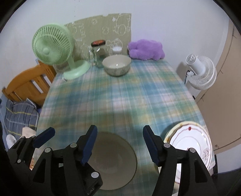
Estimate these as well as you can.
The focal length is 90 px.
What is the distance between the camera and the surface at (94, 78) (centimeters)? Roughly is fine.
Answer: 42
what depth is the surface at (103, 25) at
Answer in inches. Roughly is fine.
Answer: 15
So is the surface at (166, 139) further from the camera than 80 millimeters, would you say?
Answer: yes
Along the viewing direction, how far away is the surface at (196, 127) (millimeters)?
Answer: 203
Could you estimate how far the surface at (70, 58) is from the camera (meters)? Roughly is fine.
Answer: 0.40
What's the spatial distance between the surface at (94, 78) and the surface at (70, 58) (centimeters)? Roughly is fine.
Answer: 19
